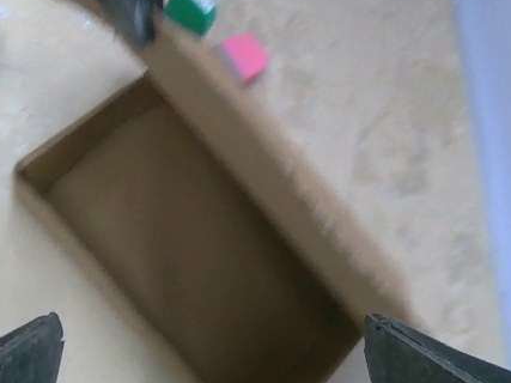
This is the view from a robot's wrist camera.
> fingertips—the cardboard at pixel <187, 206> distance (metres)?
0.301 metres
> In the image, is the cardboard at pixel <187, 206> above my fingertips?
yes
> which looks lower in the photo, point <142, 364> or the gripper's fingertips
point <142, 364>
